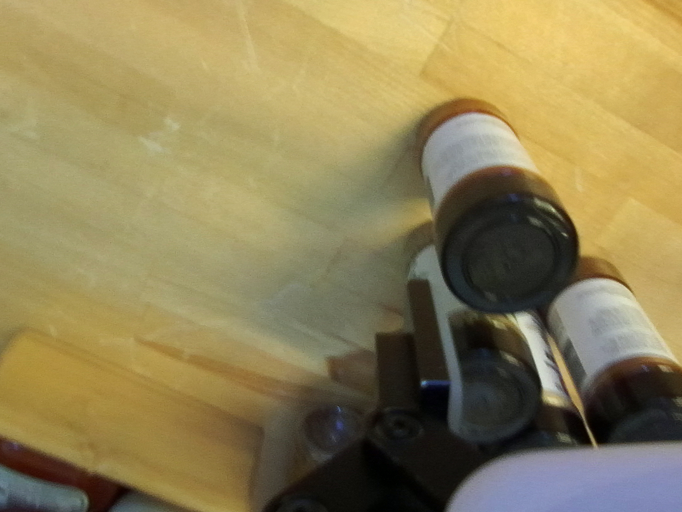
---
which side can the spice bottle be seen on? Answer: Right.
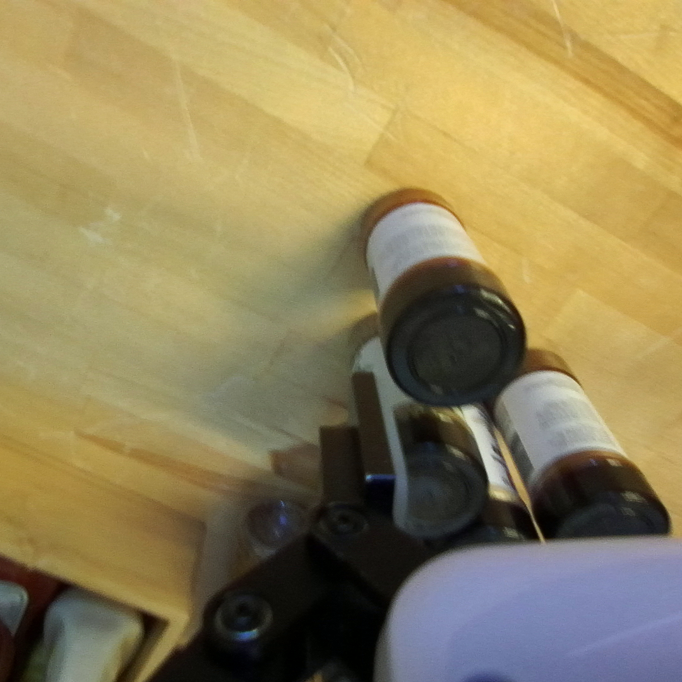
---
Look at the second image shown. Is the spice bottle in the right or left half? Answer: Right.
